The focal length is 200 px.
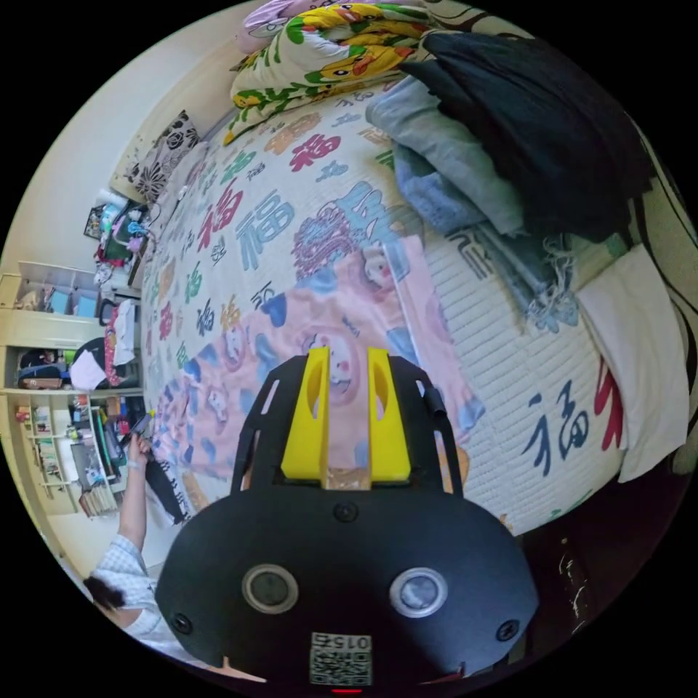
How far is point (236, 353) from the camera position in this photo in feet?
0.996

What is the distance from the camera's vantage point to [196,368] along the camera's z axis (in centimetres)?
36.7

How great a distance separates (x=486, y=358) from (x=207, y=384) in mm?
452

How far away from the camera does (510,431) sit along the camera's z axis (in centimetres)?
15.6

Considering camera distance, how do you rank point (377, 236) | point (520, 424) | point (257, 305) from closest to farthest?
point (520, 424)
point (377, 236)
point (257, 305)

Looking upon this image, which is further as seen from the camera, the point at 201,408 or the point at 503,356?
the point at 201,408

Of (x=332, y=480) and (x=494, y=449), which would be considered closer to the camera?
(x=494, y=449)

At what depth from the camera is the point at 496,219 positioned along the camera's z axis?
13.3 centimetres

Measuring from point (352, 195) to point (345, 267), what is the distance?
116mm

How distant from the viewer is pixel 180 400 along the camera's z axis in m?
0.415

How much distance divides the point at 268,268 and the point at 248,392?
0.192 meters

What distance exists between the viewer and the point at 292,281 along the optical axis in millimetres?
260

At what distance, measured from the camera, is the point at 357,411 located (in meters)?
0.218

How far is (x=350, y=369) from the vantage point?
223mm

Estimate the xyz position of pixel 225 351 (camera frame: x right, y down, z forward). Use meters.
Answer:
(-0.216, -0.004, 0.317)

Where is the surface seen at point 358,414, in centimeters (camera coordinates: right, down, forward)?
(0.9, 6.6, 21.8)

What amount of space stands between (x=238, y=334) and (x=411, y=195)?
30.7cm

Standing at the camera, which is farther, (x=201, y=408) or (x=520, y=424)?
(x=201, y=408)

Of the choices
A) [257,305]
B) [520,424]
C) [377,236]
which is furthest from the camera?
[257,305]

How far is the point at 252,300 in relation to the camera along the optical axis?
293mm

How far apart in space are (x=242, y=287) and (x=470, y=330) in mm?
336

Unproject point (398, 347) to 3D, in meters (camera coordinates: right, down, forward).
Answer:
(0.049, -0.006, 0.203)

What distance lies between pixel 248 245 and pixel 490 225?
1.194 ft
